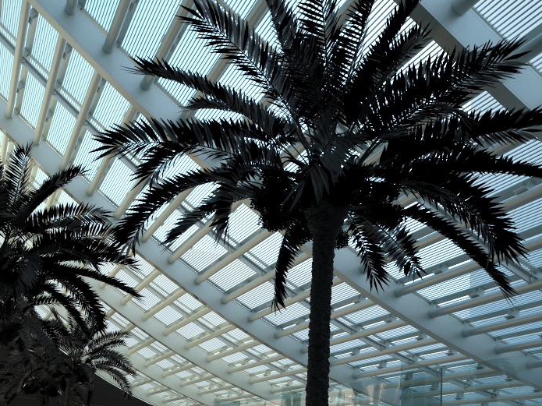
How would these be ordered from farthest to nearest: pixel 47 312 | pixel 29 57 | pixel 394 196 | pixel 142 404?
pixel 142 404 > pixel 47 312 > pixel 29 57 > pixel 394 196

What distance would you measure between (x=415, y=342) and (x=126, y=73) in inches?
357

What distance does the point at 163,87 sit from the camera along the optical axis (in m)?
13.9

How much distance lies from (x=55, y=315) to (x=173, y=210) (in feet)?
33.7

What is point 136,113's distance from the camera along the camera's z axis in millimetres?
15100

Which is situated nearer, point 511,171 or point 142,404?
point 511,171

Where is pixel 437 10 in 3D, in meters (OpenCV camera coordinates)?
(1.97, -2.24, 8.67)

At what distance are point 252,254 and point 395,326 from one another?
3.93m

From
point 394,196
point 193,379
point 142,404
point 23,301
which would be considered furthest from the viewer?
point 142,404

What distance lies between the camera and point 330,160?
235 inches

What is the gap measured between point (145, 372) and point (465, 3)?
81.0 feet

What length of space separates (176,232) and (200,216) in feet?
1.34

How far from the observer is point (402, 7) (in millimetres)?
7825

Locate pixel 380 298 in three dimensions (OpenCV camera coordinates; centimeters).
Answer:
(233, 203, 1438)

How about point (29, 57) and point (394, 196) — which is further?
point (29, 57)

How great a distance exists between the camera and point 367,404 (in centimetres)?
818

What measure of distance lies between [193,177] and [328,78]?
2.01 meters

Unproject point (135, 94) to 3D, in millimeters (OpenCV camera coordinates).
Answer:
(-2609, -2040, 13498)

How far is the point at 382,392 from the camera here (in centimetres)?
795

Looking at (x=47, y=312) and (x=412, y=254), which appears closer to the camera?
(x=412, y=254)

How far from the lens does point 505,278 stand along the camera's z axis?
845 centimetres

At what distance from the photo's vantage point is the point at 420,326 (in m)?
14.6

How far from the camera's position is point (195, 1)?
677 cm
